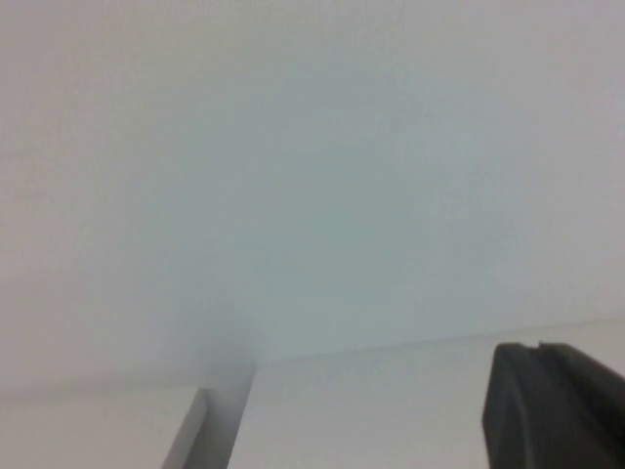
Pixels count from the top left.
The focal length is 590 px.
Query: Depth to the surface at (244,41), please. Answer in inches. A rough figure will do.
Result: ~23 in
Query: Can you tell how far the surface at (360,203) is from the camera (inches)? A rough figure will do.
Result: ~25 in
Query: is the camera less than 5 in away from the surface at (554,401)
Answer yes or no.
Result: Yes
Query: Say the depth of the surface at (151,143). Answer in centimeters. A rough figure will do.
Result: ~63 cm
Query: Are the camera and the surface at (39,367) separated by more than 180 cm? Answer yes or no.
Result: No
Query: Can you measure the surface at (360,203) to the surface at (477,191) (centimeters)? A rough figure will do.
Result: ~12 cm
